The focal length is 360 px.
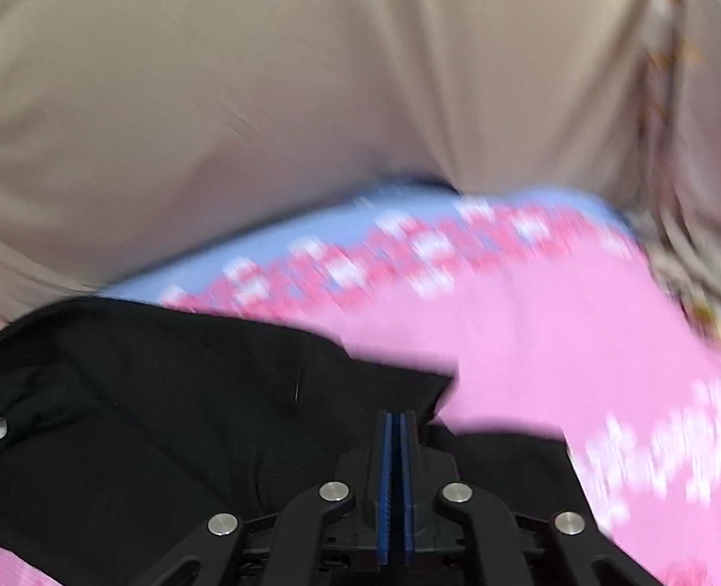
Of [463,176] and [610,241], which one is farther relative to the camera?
[463,176]

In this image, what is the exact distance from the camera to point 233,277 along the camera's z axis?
430 mm

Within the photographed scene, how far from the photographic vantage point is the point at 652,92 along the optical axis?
26.3cm

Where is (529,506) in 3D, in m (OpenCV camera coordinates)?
(0.077, 0.098, 0.133)

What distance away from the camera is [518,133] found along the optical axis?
1.167 feet

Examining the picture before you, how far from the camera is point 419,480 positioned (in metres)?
0.08

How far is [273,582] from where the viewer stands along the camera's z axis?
47 mm

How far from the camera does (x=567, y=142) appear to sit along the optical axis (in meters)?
0.35

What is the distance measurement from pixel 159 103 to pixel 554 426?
45.7 centimetres

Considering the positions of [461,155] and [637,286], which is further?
[461,155]

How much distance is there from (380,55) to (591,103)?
0.24 meters

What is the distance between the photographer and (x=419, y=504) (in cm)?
7.1

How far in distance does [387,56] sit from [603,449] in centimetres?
39.1

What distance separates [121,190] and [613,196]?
62.5cm

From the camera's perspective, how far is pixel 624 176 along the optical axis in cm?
35.3

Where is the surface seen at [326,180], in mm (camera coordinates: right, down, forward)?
(-46, -145, 449)

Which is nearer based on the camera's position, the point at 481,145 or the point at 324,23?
the point at 324,23
